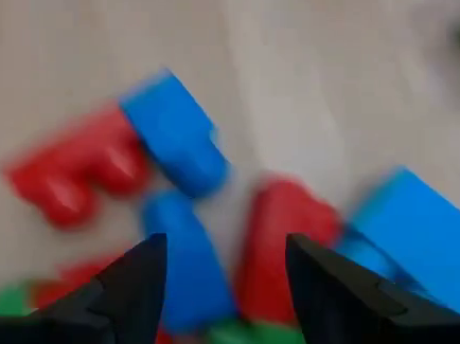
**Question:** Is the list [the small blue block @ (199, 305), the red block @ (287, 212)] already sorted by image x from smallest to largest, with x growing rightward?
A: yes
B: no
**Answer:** A: yes

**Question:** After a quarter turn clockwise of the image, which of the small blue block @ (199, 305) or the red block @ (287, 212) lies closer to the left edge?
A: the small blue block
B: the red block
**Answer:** A: the small blue block

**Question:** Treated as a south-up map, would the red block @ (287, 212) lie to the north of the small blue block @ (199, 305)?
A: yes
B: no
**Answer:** B: no

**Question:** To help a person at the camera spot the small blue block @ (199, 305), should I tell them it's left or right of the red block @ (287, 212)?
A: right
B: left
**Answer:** B: left

